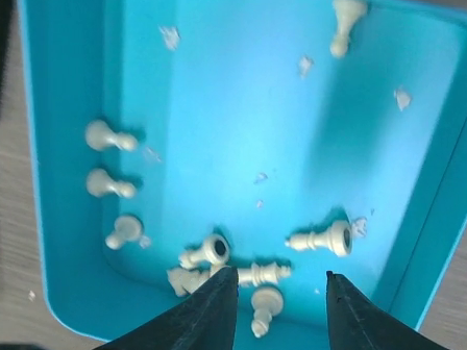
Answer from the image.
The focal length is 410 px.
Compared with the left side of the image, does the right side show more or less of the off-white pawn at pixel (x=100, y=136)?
less
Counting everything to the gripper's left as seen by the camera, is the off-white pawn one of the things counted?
yes
